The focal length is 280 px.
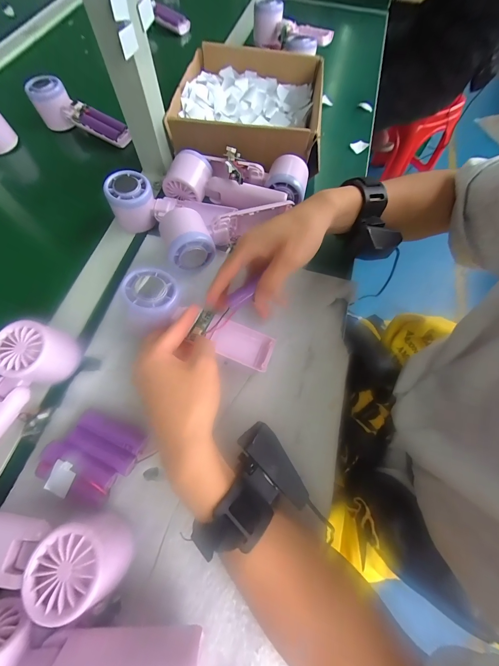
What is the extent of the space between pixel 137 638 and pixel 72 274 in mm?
796

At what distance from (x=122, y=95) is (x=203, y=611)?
1.754 feet

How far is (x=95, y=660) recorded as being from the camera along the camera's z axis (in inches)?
6.78

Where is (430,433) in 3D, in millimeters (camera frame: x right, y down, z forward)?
(184, 103, 283)

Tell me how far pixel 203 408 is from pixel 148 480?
0.117 m

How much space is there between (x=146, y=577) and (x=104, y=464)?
9.4cm

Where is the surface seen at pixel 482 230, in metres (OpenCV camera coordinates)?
(0.246, -0.108, 0.293)

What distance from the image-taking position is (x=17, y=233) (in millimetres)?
667

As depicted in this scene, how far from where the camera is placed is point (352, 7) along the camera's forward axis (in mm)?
658

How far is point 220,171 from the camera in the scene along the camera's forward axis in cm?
39.4

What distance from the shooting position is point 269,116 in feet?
1.423

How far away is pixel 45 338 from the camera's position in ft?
0.870

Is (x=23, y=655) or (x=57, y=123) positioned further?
(x=57, y=123)

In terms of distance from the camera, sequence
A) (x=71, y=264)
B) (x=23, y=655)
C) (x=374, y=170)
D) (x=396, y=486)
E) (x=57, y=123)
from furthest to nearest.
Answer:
1. (x=374, y=170)
2. (x=71, y=264)
3. (x=57, y=123)
4. (x=396, y=486)
5. (x=23, y=655)

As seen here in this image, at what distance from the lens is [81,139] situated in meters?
0.483

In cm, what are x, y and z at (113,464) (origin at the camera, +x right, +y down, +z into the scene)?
(-12.1, 11.7, 24.7)

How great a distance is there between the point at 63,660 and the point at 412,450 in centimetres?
32.1

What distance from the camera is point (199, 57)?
0.443 meters

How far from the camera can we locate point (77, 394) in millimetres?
289

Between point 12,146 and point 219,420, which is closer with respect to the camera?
point 219,420

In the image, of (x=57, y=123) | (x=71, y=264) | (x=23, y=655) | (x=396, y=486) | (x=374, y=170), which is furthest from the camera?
(x=374, y=170)

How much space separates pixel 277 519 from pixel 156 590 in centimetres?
11.2
